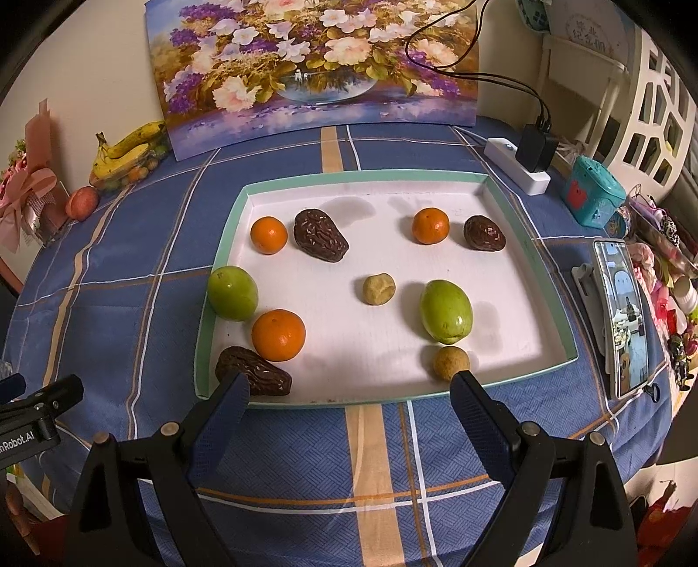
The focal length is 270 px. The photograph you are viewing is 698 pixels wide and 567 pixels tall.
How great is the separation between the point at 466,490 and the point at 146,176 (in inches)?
26.30

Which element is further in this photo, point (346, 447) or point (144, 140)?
point (144, 140)

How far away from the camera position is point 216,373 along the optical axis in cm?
17.0

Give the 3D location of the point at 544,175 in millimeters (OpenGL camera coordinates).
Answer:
(286, 180, -279)

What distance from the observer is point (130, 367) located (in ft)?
0.631

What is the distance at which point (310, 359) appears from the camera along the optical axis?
0.195m

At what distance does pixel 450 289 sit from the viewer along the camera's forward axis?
0.182 m

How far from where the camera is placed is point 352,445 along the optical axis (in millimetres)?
162

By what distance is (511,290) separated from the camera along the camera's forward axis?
0.709 feet

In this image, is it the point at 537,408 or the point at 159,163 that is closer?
the point at 537,408

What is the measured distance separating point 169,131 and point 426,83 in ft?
1.574

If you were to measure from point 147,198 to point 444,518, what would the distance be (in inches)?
21.87

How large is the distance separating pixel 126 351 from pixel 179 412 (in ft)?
0.331

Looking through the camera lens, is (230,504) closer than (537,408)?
Yes

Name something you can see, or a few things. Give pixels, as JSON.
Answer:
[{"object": "phone", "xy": [624, 314]}, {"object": "flower painting", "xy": [314, 66]}]

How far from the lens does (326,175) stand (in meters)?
0.270

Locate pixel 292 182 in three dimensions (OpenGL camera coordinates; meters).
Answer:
(-0.060, 0.129, -0.271)

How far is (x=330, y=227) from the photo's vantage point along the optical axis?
22.9cm
